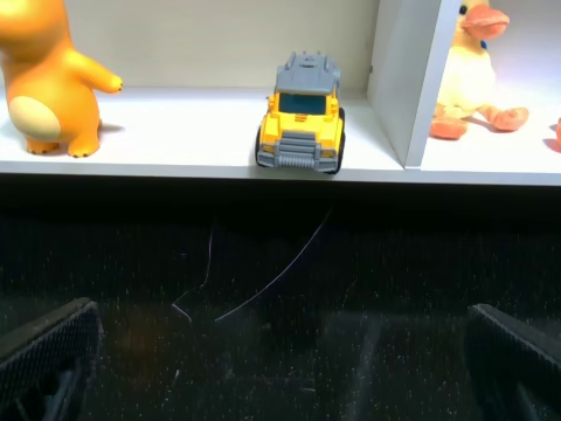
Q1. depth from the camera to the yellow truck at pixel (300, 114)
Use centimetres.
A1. 25.7 cm.

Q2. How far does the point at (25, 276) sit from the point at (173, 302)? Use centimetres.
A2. 13.9 cm.

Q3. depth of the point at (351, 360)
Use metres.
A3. 0.261 m.

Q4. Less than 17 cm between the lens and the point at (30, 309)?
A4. No.

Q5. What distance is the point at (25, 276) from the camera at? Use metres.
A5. 0.316 m.

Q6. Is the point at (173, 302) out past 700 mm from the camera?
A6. No.

